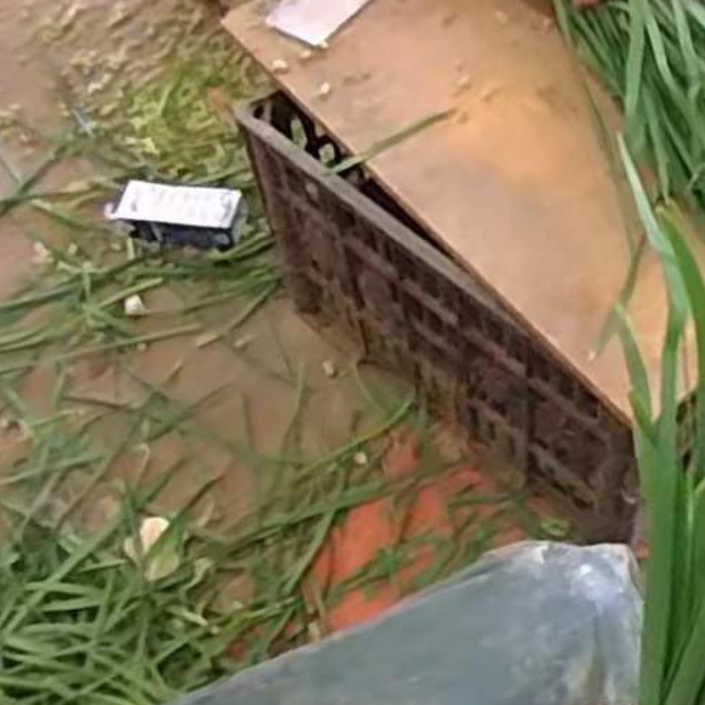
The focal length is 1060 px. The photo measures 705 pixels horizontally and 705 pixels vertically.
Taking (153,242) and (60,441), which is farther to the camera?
(153,242)

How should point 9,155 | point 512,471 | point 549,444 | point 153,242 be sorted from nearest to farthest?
point 549,444 < point 512,471 < point 153,242 < point 9,155

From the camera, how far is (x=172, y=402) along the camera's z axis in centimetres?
112.1

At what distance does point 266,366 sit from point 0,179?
17.69 inches

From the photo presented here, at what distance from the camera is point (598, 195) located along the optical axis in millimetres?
818

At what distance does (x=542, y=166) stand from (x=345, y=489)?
366mm

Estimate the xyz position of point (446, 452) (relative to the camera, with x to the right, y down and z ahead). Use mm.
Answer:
(93, 98, 1033)

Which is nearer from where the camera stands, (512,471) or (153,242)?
(512,471)

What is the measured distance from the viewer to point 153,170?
1.320 meters

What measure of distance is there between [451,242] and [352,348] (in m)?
0.319

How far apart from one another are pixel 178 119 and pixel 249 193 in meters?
0.172

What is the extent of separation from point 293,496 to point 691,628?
2.355ft

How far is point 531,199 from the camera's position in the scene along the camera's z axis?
2.737ft

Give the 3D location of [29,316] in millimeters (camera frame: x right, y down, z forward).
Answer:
(-350, -38, 1222)

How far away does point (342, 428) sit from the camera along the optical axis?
1093 mm

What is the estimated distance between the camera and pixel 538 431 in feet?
3.047

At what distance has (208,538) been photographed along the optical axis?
1021 mm

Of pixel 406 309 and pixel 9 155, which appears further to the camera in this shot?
pixel 9 155

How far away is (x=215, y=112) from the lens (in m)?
1.360

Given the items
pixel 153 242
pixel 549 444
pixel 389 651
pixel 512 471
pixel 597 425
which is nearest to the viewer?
pixel 389 651

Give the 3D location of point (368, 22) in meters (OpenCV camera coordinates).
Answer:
(0.017, -0.308, 1.001)

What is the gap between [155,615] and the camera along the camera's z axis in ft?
3.207

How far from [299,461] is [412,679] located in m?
0.554
